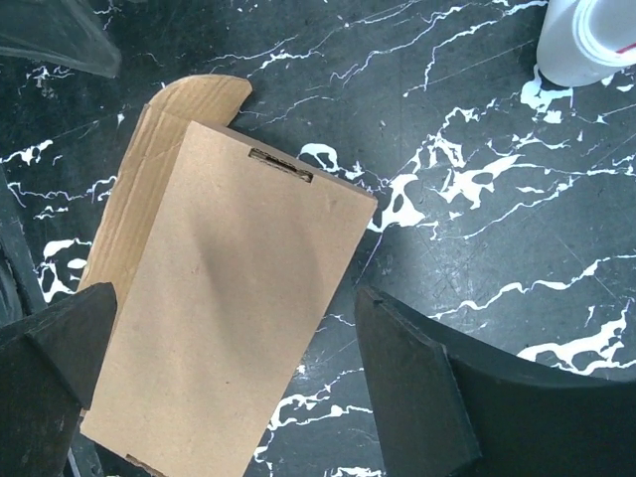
If I crop the image to keep only what lies right of the gripper, will the white cylinder at (576,62) still be in the crop? yes
If only the white cylinder at (576,62) can be moved, which way, right or left, should it go in the camera image to line up with the gripper? left
